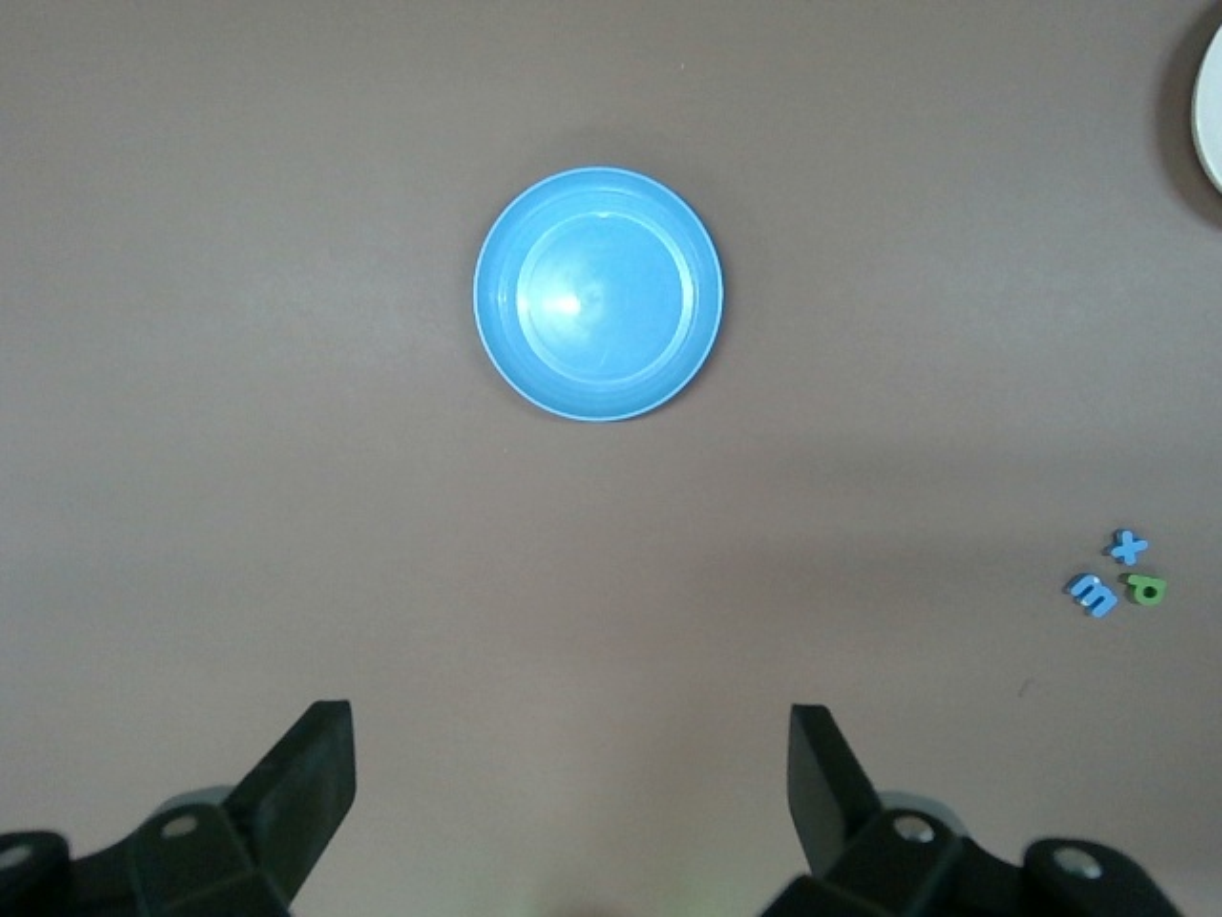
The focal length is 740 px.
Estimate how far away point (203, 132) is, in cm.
60.9
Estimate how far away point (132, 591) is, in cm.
66.5
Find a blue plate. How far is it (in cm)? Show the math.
Pixel: (596, 272)
Edge pixels: (598, 167), (598, 419)
Apparent span = 419 - 167 = 252 px
True span ≈ 19.9 cm
Distance = focal length × true span / apparent span = 740 × 19.9 / 252 = 58.4 cm
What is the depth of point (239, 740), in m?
0.680
